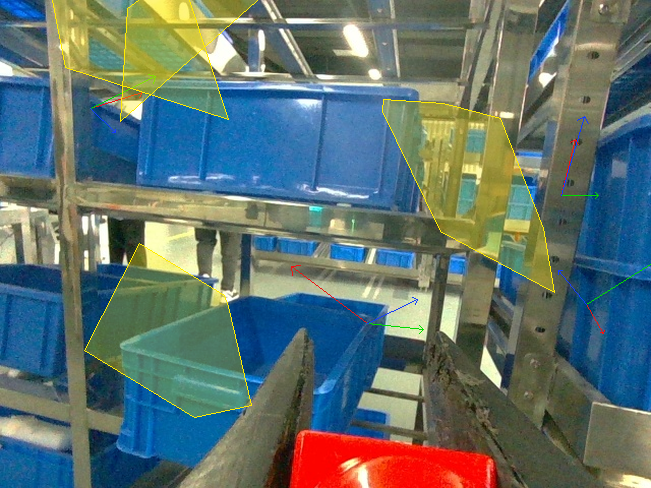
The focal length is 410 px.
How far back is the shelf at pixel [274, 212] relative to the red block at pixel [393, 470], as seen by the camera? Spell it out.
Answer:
Five hundred thirty-two millimetres.
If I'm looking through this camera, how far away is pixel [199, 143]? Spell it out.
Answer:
Six hundred seventy-nine millimetres.
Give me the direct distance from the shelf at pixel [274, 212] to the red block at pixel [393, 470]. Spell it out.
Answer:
Five hundred forty-eight millimetres.
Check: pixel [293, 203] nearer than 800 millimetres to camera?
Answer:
Yep.
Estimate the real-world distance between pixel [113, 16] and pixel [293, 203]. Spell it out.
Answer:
Seven hundred seventy-two millimetres.
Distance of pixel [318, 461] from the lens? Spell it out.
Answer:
Sixty-four millimetres.
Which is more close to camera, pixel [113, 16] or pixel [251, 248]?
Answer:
Pixel [113, 16].
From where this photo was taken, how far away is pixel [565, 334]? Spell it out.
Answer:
Six hundred nineteen millimetres.
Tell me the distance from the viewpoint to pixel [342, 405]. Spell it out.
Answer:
Six hundred forty-five millimetres.
